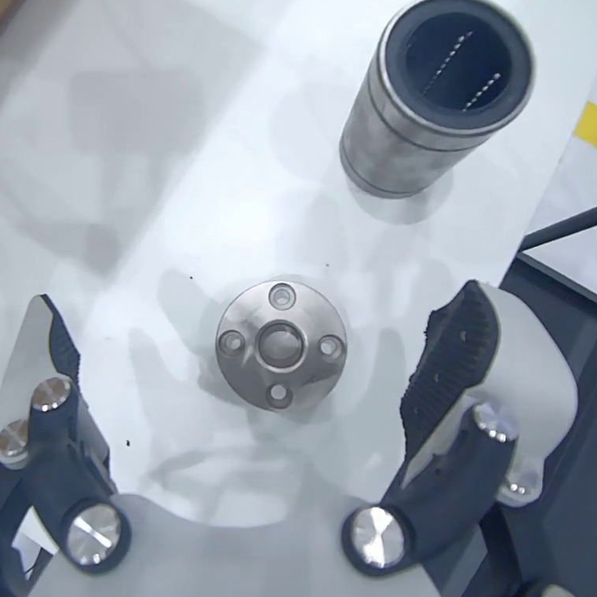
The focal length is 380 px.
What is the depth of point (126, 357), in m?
0.189
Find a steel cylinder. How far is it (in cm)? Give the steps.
Location: (451, 67)
Edges: (382, 35), (471, 149)
Apparent span = sqrt((471 - 382)^2 + (149 - 35)^2) = 145 px
Real span ≈ 4.8 cm
Distance = focal length * real span / apparent span = 380 * 4.8 / 145 = 12.6 cm
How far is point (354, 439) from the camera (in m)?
0.177
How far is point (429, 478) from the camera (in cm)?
7.0
